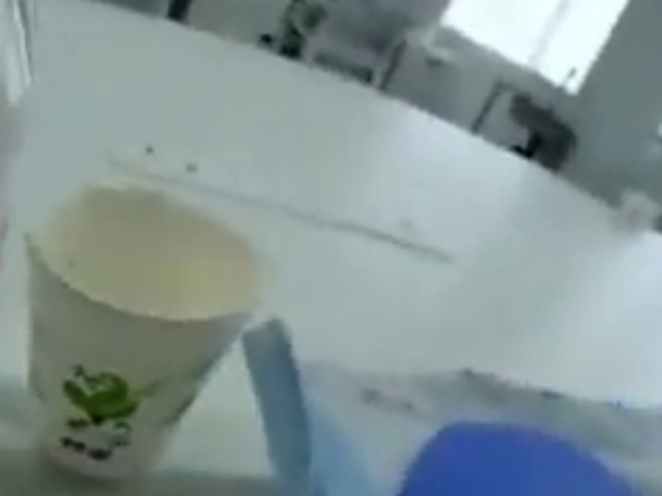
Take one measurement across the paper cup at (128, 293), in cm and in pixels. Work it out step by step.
Physical size ≈ 8.8 cm
Edge pixels: (41, 426), (188, 204)
Apparent size = √((188 - 41)² + (426 - 204)²) = 266 px
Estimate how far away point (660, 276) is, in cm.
87.6
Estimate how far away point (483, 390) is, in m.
0.226
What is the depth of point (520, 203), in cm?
79.2
